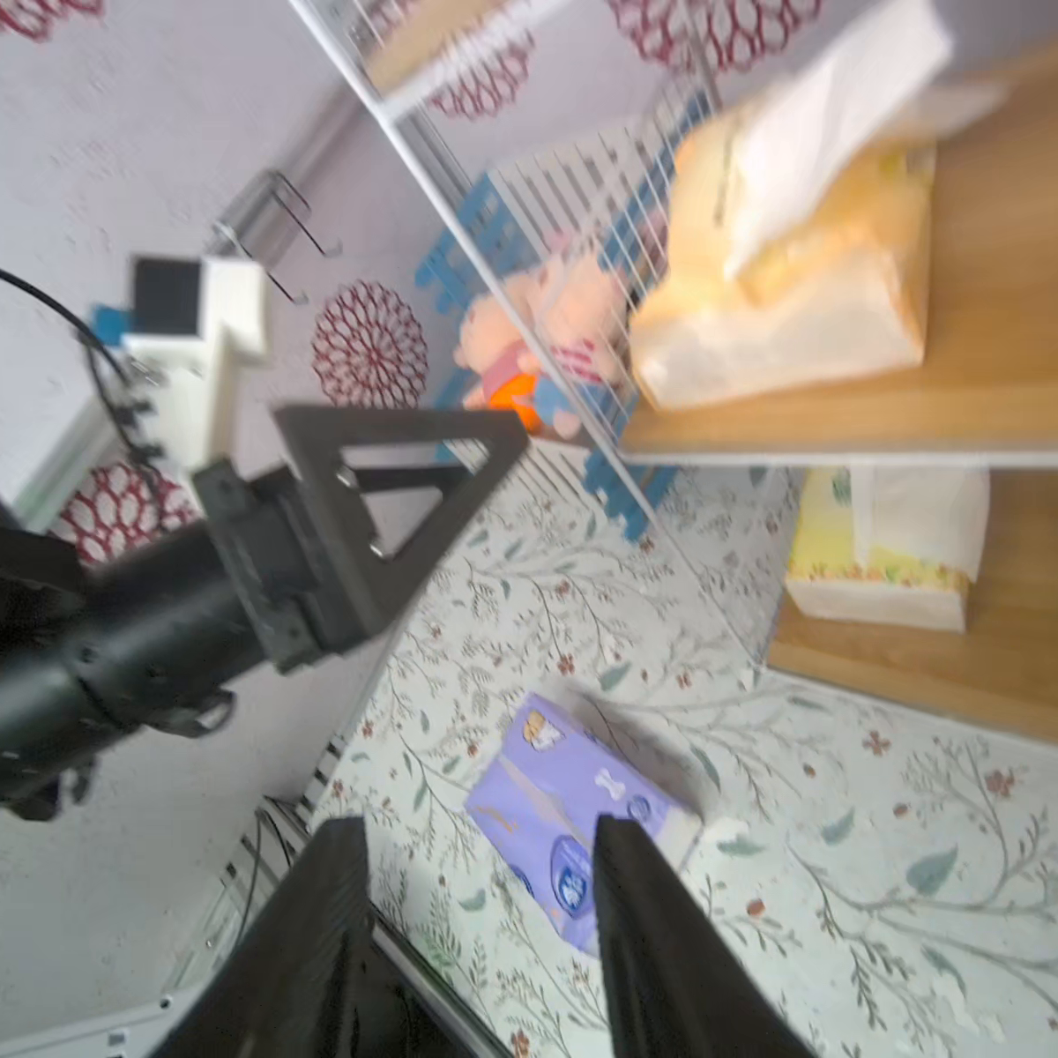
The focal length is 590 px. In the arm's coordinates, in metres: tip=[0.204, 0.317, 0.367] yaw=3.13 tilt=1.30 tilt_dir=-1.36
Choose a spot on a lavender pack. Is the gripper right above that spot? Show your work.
Lavender pack: pixel (562, 789)
Going straight down, the gripper lands at: (914, 1040)
Error right in the image ≈ -0.147 m
Error up in the image ≈ 0.126 m
Image right, in the arm's axes = (cos(yaw), sin(yaw)) = (cos(3.13), sin(3.13)) = (-1.000, 0.012)
Image up, in the arm's axes = (-sin(yaw), cos(yaw)) = (-0.012, -1.000)
Move = error right × image right + error up × image up = -0.147 × (-1.000, 0.012) + 0.126 × (-0.012, -1.000) = (0.145, -0.128) m
New position = tip + move = (0.204, 0.317) + (0.145, -0.128) = (0.349, 0.189) m
Distance to move = √(0.145² + (-0.128)²) = 0.193 m
Lined up (within 0.02 m)? 0.193 ≥ 0.02, so no
